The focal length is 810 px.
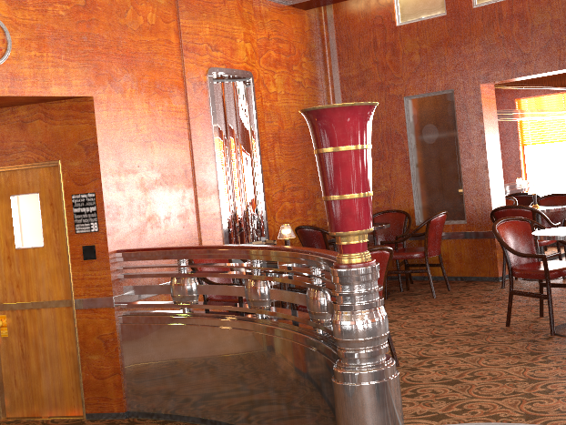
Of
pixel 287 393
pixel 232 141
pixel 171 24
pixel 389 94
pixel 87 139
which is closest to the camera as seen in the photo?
pixel 287 393

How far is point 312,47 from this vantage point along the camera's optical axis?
9.18 m

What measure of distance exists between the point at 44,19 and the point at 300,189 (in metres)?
3.58

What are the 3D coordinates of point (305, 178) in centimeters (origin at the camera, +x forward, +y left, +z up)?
(886, -25, 37)

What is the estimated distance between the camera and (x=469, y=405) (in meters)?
4.29

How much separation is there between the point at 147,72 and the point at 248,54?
1.44 metres

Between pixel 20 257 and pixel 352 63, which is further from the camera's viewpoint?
pixel 352 63

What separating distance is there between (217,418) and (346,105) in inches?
117

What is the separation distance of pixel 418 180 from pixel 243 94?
2268mm

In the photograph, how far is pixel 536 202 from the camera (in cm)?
819

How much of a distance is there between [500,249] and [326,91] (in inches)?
108

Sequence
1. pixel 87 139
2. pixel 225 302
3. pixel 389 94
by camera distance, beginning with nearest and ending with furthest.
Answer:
pixel 225 302 → pixel 87 139 → pixel 389 94

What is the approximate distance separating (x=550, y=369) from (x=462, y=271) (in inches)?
149

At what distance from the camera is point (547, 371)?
15.6ft

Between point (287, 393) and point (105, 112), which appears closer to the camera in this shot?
point (287, 393)

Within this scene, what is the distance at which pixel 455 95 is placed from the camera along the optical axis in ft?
27.5

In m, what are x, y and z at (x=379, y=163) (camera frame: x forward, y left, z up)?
(9.14, -1.11, 0.56)

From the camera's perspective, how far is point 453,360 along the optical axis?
5.26 meters

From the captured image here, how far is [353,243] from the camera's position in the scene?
3837mm

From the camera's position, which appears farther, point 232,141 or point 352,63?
point 352,63

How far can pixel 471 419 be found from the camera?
4054 mm

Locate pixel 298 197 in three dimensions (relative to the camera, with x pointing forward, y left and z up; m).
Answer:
(8.72, -0.17, 0.17)

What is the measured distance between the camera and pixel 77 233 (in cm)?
633
